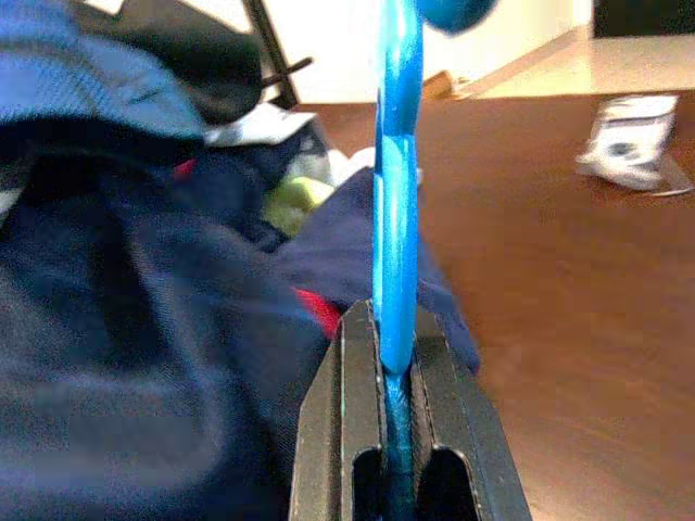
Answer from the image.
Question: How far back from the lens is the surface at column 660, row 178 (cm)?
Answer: 32.9 cm

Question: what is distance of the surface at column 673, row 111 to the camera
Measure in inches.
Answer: 15.5 in

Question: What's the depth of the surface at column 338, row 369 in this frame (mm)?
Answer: 78 mm

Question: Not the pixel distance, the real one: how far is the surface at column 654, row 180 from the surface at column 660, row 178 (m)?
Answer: 0.007 m

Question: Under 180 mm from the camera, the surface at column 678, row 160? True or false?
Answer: false

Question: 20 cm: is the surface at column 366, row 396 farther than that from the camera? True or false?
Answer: false

